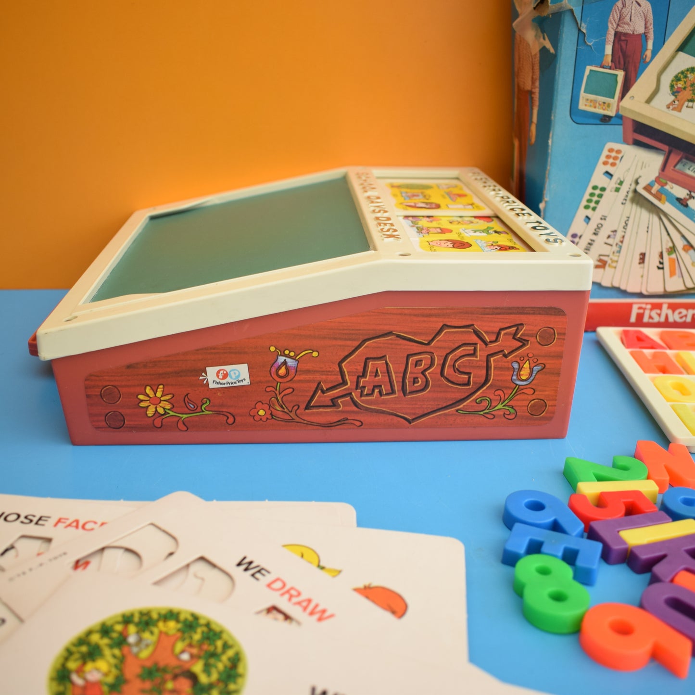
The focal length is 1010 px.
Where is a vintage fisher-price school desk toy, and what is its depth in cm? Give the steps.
Position in the image: (326, 317)
Edges: (30, 342), (584, 296)
Size in the image = √((584 − 30)² + (342 − 296)²) = 556 px
True size ≈ 30.4 cm
Distance = focal length × true size / size in the image = 1010 × 30.4 / 556 = 55.2 cm
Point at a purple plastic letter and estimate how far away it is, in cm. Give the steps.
Position in the image: (615, 538)
Edges: (592, 540), (665, 512)
Size in the image = √((665 − 592)² + (540 − 512)²) = 78 px
True size ≈ 3.7 cm
Distance = focal length × true size / size in the image = 1010 × 3.7 / 78 = 47.9 cm
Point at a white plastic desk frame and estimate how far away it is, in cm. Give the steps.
Position in the image: (316, 275)
Edges: (41, 325), (558, 233)
Size in the image = √((558 − 41)² + (325 − 233)²) = 525 px
True size ≈ 27.7 cm
Distance = focal length × true size / size in the image = 1010 × 27.7 / 525 = 53.3 cm
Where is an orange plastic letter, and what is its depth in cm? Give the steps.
Position in the image: (633, 639)
Edges: (582, 624), (691, 656)
Size in the image = √((691 − 582)² + (656 − 624)²) = 114 px
True size ≈ 4.8 cm
Distance = focal length × true size / size in the image = 1010 × 4.8 / 114 = 42.5 cm
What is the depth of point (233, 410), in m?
0.558
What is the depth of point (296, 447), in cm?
56.4
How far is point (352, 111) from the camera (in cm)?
74.8
